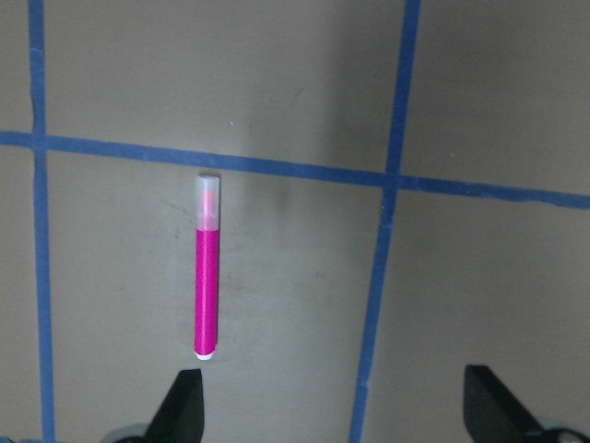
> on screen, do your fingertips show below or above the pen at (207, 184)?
below
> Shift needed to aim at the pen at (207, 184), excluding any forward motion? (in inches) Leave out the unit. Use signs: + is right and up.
(-2.9, 2.7)
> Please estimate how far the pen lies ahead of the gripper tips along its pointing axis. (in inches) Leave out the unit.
5.3
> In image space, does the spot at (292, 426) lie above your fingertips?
no
